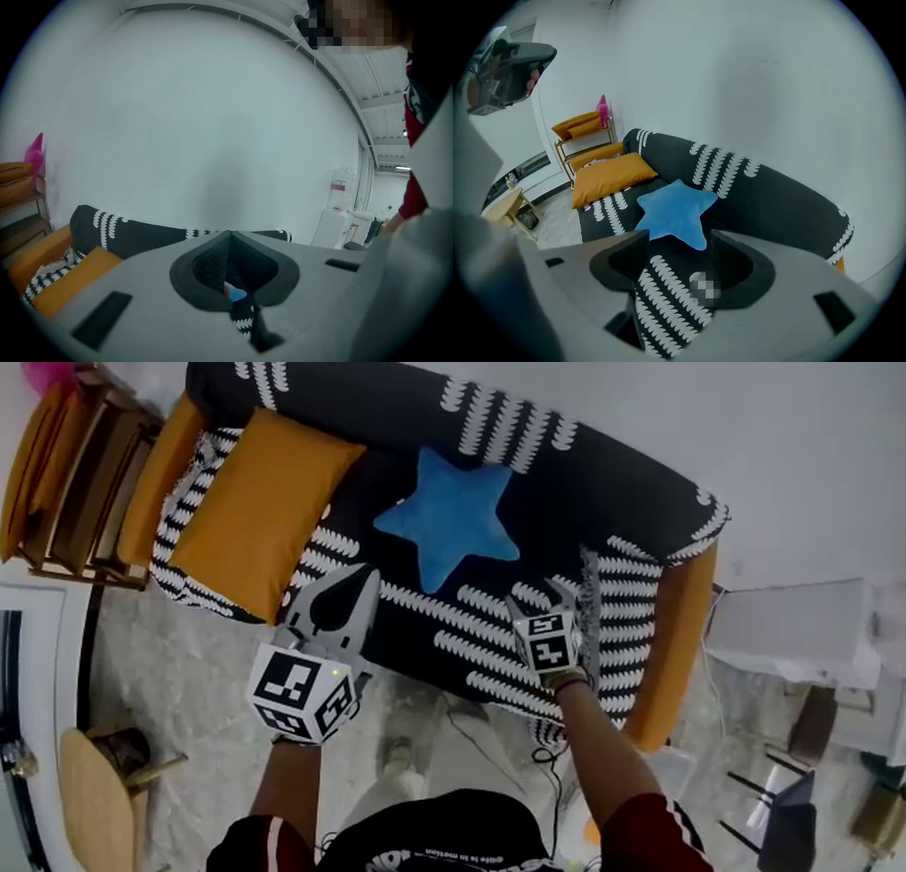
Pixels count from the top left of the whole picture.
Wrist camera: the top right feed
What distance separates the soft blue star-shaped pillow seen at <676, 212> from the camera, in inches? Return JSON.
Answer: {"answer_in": 13.3}
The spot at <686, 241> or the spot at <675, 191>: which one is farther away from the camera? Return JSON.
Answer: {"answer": "spot at <675, 191>"}
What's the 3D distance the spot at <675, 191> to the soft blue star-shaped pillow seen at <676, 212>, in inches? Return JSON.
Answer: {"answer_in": 3.2}
